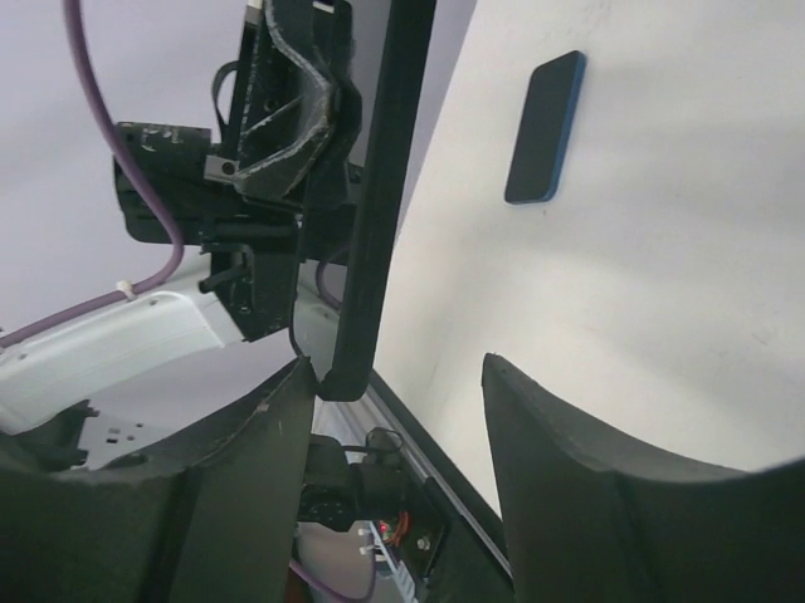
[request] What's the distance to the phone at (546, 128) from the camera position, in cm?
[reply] Measured from the camera, the phone at (546, 128) is 47.7 cm away.
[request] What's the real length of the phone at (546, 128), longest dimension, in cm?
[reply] The true length of the phone at (546, 128), not its pixel size, is 14.5 cm.
